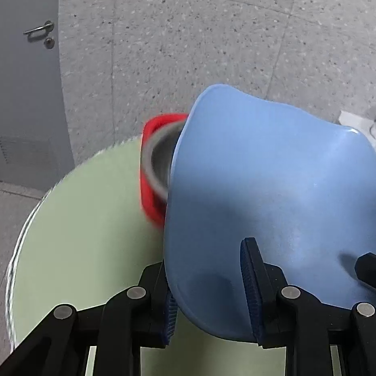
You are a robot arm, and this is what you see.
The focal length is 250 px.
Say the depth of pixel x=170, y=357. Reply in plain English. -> It's roughly 9.4in from the lens.
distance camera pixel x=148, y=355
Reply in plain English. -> Looks like 9.3in.
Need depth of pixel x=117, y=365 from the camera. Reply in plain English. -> I'd say 2.0in.
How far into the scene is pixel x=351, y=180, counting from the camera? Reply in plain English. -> It's about 9.0in away.
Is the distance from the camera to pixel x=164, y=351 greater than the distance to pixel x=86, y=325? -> Yes
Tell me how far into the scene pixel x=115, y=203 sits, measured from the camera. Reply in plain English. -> 15.2in from the camera.
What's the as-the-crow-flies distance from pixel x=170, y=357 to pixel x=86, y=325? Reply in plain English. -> Roughly 8.7in.
